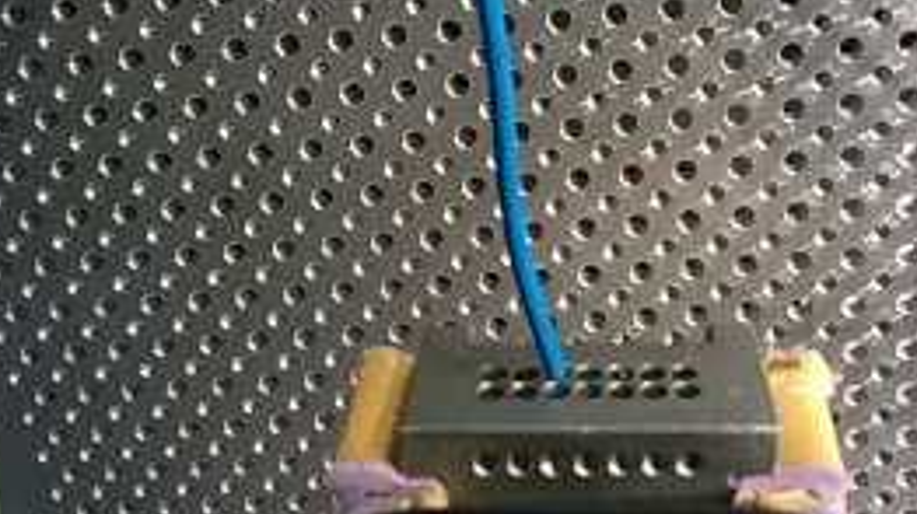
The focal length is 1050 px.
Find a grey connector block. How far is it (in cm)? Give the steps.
Position in the image: (659, 428)
Edges: (403, 419), (774, 414)
Span in pixels = √((774 − 403)² + (419 − 414)²) = 371 px
Real span ≈ 4.0 cm
Distance = focal length × real span / span in pixels = 1050 × 4.0 / 371 = 11.3 cm
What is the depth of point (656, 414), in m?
0.114
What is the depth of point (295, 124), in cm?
39.4
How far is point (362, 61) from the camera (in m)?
0.382
